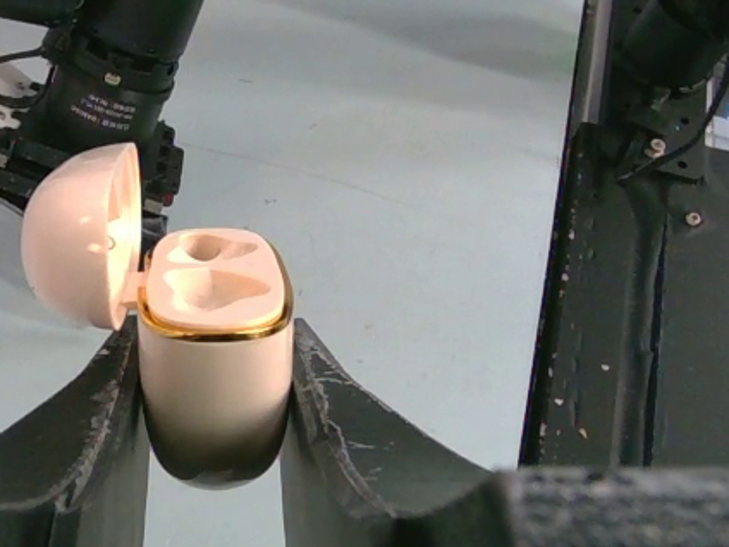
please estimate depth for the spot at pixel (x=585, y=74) 59.0 centimetres.
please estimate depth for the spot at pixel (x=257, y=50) 55.1 centimetres.
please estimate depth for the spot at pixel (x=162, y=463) 10.5 centimetres.
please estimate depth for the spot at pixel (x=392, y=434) 9.2 centimetres.
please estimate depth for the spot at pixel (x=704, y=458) 45.7 centimetres.
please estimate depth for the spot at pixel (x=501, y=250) 50.5 centimetres.
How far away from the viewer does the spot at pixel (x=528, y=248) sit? 50.9 centimetres.
